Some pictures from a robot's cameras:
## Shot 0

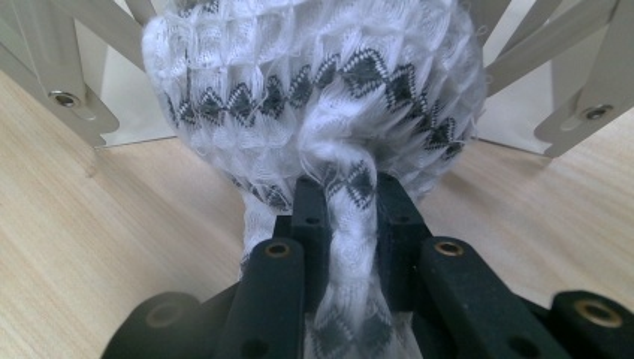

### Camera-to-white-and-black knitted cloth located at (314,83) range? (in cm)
8.2cm

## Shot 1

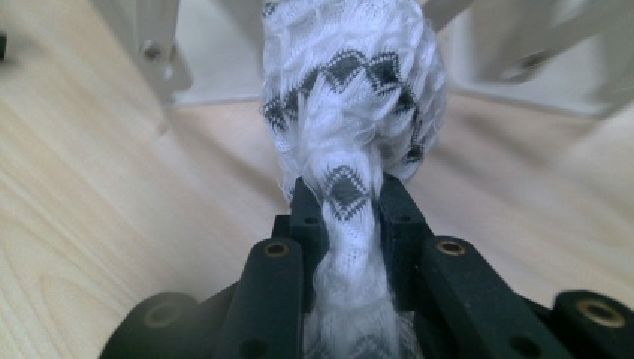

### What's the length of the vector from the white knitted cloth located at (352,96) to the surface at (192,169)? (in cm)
10.4cm

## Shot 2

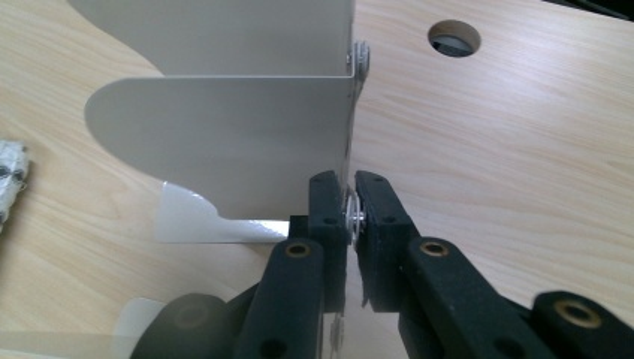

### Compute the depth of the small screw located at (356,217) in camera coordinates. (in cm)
9.1cm

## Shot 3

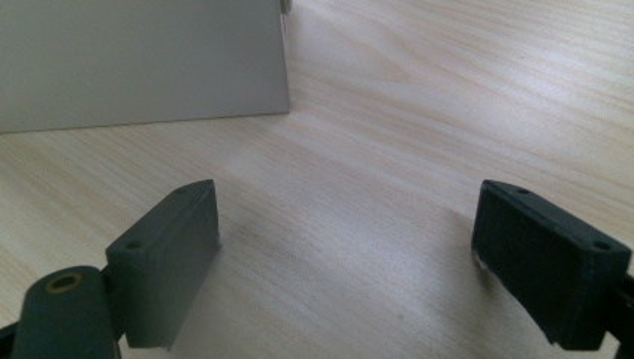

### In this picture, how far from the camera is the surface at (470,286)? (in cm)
10.1cm

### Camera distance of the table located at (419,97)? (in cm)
13.7cm

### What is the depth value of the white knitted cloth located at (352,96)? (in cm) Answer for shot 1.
8.2cm

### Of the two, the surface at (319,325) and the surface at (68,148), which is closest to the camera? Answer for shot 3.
The surface at (319,325)

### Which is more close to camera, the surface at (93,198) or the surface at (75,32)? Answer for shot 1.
The surface at (93,198)

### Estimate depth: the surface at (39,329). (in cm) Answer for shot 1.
12.9cm

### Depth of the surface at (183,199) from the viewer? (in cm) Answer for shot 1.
15.2cm

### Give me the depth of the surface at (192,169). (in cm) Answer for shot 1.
15.8cm

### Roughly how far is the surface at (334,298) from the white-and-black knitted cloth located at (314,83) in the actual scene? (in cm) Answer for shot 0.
5.3cm

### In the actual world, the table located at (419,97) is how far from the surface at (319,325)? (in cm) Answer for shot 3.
9.7cm

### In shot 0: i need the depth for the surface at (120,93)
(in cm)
17.7cm

